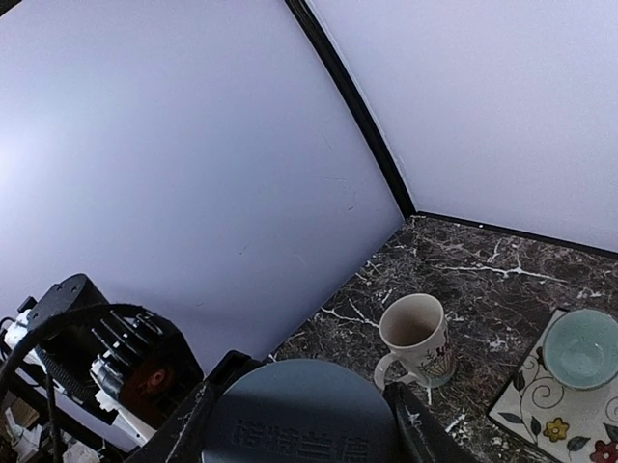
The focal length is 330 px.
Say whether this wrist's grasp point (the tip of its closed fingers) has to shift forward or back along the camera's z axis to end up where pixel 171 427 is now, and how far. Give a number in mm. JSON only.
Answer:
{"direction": "back", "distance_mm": 27}

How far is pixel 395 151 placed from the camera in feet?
2.597

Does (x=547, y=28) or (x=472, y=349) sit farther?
(x=472, y=349)

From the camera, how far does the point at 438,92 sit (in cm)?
56.0

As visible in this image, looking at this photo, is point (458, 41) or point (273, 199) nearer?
point (458, 41)

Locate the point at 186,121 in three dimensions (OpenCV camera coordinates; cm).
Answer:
(-22.1, -21.8, 59.8)

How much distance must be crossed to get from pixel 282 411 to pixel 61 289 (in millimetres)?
184

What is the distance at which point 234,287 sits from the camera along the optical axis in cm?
70.5

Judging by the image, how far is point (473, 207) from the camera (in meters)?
0.688

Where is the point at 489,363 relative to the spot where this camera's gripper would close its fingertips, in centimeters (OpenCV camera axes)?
(28.9, 14.9, 33.0)

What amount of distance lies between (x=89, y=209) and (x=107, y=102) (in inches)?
8.06

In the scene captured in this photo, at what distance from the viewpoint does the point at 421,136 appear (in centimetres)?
68.1

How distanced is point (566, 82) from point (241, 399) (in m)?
0.552

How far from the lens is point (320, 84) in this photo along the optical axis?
0.720m

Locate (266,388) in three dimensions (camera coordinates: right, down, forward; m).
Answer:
(-0.009, 0.043, 0.084)

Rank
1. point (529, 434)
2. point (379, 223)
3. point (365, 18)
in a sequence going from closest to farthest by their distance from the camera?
point (529, 434) → point (365, 18) → point (379, 223)

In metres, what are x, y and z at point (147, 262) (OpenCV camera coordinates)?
(-0.303, 0.061, 0.608)

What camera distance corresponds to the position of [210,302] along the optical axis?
2.245 ft

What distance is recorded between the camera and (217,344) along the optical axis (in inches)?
27.84

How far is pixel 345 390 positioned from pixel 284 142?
666 mm

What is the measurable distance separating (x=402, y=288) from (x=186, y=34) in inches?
27.02

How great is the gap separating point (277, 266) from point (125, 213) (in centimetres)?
35.2

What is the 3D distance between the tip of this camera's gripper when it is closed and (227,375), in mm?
91

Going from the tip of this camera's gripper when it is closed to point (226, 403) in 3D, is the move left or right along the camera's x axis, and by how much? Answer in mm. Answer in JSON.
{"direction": "left", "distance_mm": 21}

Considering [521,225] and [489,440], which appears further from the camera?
[521,225]

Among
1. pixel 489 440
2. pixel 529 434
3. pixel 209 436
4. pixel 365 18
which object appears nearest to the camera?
pixel 209 436

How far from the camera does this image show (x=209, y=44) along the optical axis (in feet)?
1.917
